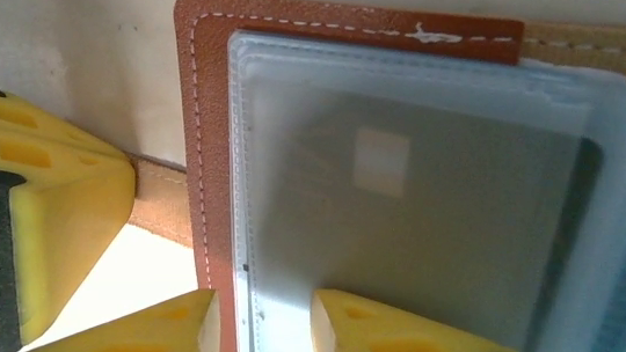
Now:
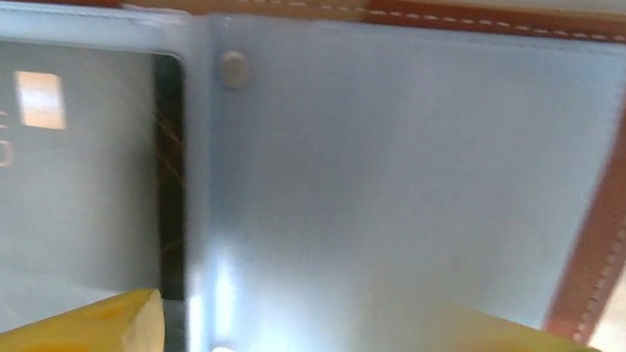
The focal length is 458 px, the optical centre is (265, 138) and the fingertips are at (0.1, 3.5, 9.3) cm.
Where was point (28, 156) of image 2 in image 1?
[348, 219]
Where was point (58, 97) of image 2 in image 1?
[403, 163]
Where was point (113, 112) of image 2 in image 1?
[476, 194]
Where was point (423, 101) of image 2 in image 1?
out of view
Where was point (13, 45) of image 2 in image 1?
[367, 99]
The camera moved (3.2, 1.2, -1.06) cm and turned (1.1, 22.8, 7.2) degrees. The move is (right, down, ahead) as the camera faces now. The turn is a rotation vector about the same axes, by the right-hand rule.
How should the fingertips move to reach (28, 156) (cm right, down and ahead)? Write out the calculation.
In image 1: (348, 219)
Lens distortion: small
With the camera's turn undone = (348, 219) rotated by (-1.1, -22.8, -7.2) degrees = (174, 229)
Shift in x = 174 - 28 = 146 px
Pixels from centre = 174 - 265 = -91 px
Depth = (focal length * move right - pixels from centre * move ahead) / shift = (458 * 3.2 - (-91) * (-1.06)) / 146 = (1465.6 - 96.46) / 146 = 1369.14 / 146 = 9.4 cm
Right of the camera = (x - centre x) * depth / focal length = (28 - 265) * 9.4 / 458 = -4.9 cm
Down from the camera = (y - centre y) * depth / focal length = (156 - 138) * 9.4 / 458 = 0.4 cm
From the fingertips = (right, down, depth) - fingertips = (-4.9, 0.4, 9.4) - (0.1, 3.5, 9.3) = (-5.0, -3.1, 0.1) cm
If I closed now, would that point be between the fingertips? no
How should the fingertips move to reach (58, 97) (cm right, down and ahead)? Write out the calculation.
In image 1: (403, 163)
Lens distortion: small
With the camera's turn undone = (403, 163) rotated by (-1.1, -22.8, -7.2) degrees = (220, 165)
Shift in x = 220 - 58 = 162 px
Pixels from centre = 220 - 265 = -45 px
Depth = (focal length * move right - pixels from centre * move ahead) / shift = (458 * 3.2 - (-45) * (-1.06)) / 162 = (1465.6 - 47.7) / 162 = 1417.9 / 162 = 8.8 cm
Right of the camera = (x - centre x) * depth / focal length = (58 - 265) * 8.8 / 458 = -4.0 cm
Down from the camera = (y - centre y) * depth / focal length = (97 - 138) * 8.8 / 458 = -0.8 cm
From the fingertips = (right, down, depth) - fingertips = (-4.0, -0.8, 8.8) - (0.1, 3.5, 9.3) = (-4.1, -4.3, -0.5) cm
If I closed now, would that point be between the fingertips? no
